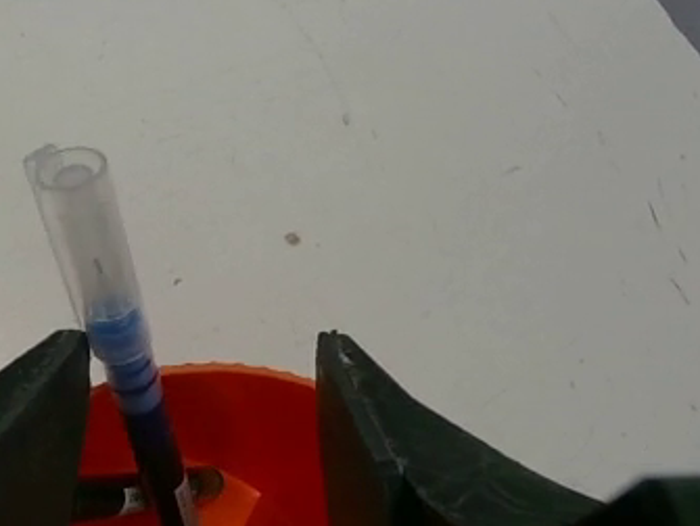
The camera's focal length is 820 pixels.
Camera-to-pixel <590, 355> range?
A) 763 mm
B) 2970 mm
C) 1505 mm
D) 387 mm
D)
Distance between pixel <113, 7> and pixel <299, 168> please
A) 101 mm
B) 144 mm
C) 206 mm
A)
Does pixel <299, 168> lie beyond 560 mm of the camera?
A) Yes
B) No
B)
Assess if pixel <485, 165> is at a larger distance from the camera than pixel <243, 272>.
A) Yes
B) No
A)
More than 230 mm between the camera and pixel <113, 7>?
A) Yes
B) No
A)
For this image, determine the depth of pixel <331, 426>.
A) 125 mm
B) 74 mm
A)
